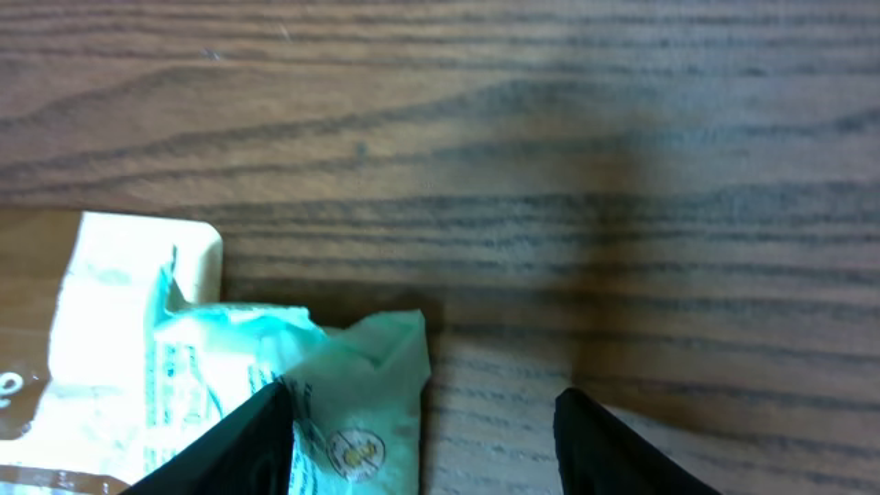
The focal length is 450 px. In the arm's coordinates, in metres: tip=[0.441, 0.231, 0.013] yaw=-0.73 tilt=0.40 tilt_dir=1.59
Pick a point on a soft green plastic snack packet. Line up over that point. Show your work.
Soft green plastic snack packet: pixel (352, 371)
Spot straight below the gripper: (456, 373)
Error right in the picture ≈ -0.014 m
Error up in the picture ≈ 0.010 m
Picture right, in the arm's axes = (cos(yaw), sin(yaw)) = (cos(-0.73), sin(-0.73)) = (0.745, -0.667)
Picture up, in the arm's axes = (-sin(yaw), cos(yaw)) = (0.667, 0.745)
Move = error right * picture right + error up * picture up = -0.014 * (0.745, -0.667) + 0.010 * (0.667, 0.745) = (-0.004, 0.017) m
Target = tip + move = (0.441, 0.231) + (-0.004, 0.017) = (0.437, 0.248) m
Length of the move = sqrt((-0.004)^2 + 0.017^2) = 0.017 m
Already lined up (within 0.02 m)? 0.017 < 0.02, so yes
